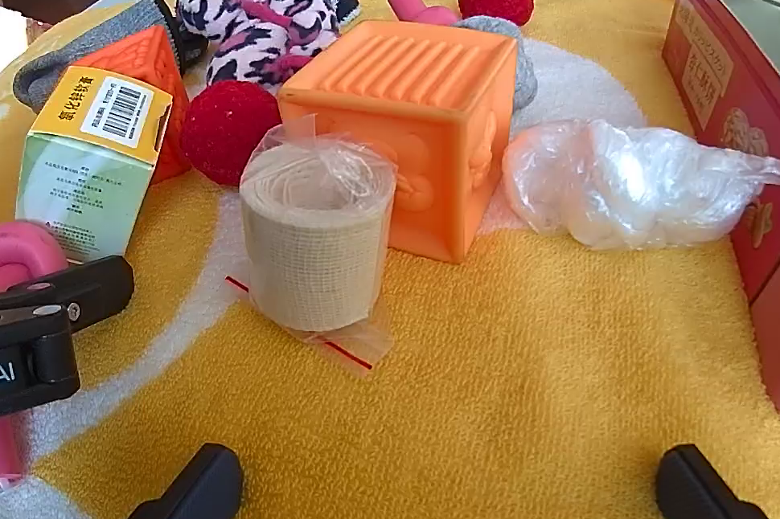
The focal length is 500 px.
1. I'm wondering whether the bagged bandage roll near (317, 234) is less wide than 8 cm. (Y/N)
Y
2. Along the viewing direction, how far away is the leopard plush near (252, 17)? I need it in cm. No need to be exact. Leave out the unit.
20
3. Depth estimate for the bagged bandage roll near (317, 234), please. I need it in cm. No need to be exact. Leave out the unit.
10
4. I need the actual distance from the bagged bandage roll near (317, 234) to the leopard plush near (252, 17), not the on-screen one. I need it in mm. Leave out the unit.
168
